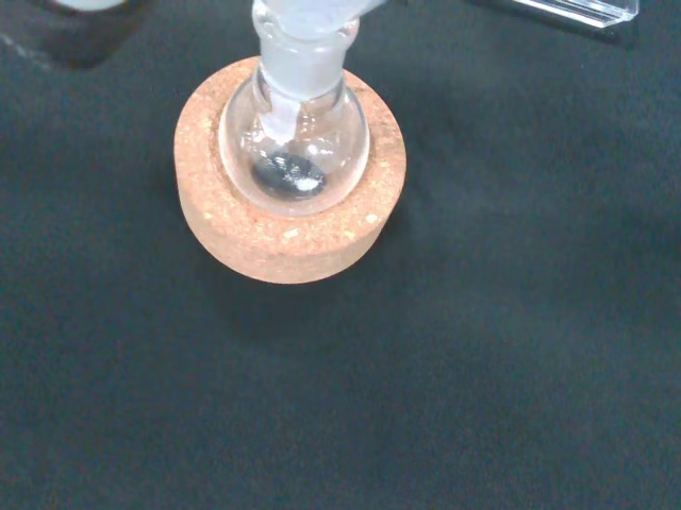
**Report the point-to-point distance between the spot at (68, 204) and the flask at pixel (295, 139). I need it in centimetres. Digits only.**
8.7

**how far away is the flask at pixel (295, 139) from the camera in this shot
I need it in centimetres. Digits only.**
19.8

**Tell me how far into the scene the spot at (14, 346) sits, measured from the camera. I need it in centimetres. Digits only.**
20.6

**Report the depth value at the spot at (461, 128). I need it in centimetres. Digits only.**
26.9

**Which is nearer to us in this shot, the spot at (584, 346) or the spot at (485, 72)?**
spot at (584, 346)

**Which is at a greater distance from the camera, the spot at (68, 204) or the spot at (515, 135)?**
spot at (515, 135)

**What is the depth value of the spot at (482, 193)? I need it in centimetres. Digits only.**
25.9

